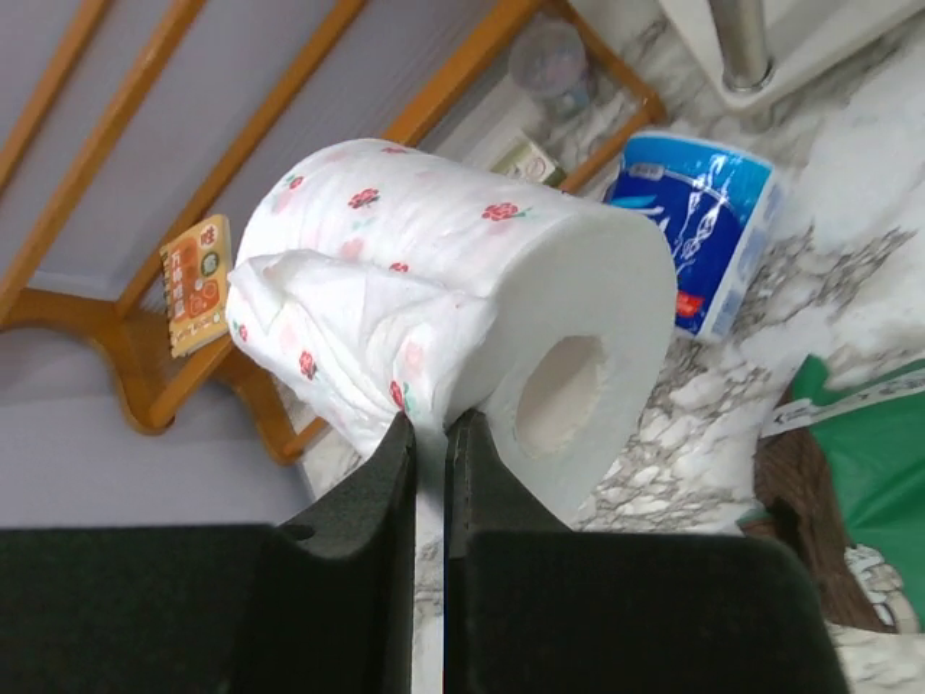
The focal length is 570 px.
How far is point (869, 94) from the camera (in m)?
0.37
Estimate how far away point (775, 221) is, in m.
0.40
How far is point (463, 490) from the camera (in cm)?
9.2
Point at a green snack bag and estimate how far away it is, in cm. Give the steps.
Position in the image: (840, 459)
Opposite edges: (839, 391), (839, 623)
Size in the image = 623 - 391 = 232 px
Physical size ≈ 13.2 cm
Depth = focal length × physical size / size in the image = 570 × 13.2 / 232 = 32.4 cm
